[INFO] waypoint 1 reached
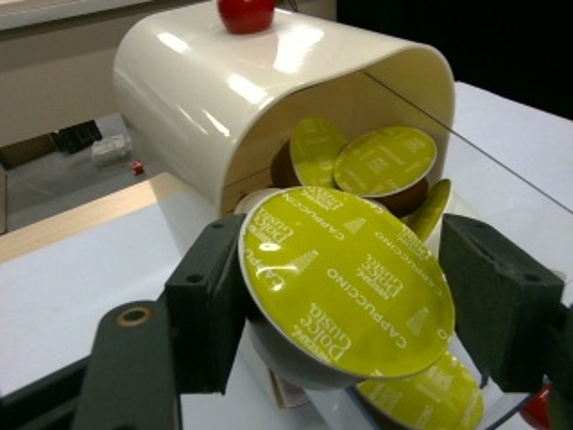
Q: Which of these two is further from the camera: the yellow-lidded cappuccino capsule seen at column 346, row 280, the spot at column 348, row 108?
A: The spot at column 348, row 108.
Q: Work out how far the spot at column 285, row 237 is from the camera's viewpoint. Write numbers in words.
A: Eighty-five millimetres.
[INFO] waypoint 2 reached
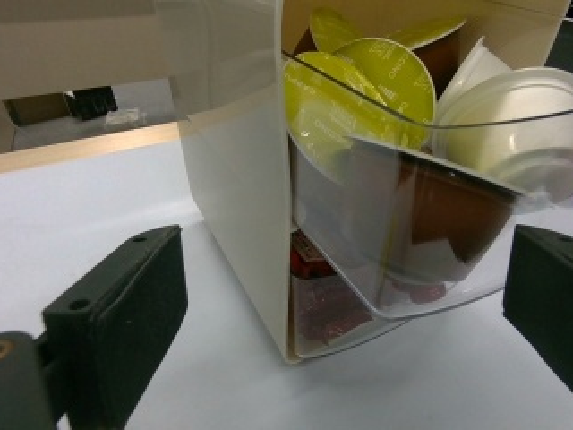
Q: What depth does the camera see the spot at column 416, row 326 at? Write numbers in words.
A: Two hundred twenty-seven millimetres.
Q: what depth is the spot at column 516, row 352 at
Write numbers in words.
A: Two hundred eleven millimetres.
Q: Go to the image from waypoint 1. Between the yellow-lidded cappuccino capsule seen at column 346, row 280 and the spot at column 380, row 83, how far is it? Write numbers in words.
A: One hundred sixty-two millimetres.
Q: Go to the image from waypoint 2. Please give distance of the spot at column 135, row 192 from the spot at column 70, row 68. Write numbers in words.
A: One thousand three hundred fifty-six millimetres.
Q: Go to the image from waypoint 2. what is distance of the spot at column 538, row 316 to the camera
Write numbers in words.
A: Eighty millimetres.
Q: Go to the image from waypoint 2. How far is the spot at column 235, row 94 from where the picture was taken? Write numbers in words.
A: One hundred forty millimetres.
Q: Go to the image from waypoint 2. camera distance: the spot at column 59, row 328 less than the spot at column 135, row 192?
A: Yes.
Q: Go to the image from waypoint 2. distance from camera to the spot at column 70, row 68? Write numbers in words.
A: One thousand four hundred thirty millimetres.
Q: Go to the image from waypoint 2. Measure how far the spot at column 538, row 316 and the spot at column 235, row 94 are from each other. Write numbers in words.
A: One hundred fourteen millimetres.
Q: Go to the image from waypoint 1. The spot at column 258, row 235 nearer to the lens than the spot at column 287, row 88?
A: Yes.
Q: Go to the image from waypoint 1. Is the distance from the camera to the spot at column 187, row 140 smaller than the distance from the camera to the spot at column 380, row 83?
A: Yes.
